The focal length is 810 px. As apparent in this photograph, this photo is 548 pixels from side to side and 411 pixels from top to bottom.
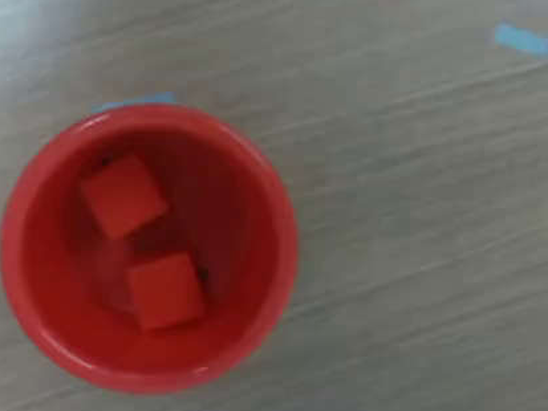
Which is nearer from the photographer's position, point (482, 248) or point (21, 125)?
point (21, 125)

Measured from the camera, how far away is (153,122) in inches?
9.81

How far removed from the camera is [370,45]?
33.2cm

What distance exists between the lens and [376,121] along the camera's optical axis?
1.107ft

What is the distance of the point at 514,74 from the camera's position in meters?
0.342

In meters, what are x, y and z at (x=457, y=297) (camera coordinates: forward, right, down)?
(0.355, 0.078, 0.039)

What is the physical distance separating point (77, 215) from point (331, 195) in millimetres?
104

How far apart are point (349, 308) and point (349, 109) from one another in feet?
0.278

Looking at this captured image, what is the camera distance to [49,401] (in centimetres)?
33.8

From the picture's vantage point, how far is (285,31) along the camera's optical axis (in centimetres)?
32.7

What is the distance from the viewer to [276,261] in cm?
26.7

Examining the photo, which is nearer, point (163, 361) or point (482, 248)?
point (163, 361)

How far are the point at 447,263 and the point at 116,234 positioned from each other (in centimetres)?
14.4

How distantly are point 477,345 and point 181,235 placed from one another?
5.43 inches

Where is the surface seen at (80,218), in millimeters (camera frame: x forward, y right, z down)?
(318, -77, 5)

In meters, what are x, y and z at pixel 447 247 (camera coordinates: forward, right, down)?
(0.350, 0.074, 0.018)

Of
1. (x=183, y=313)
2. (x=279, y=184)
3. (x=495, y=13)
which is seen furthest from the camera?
(x=495, y=13)

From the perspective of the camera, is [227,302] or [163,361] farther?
[227,302]

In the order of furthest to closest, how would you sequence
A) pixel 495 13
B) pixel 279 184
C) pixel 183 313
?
pixel 495 13 → pixel 183 313 → pixel 279 184

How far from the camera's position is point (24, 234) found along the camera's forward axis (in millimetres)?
254

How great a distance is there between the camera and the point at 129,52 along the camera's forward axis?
1.048 ft

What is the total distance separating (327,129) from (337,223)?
0.131 ft

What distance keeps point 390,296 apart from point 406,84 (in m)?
0.090
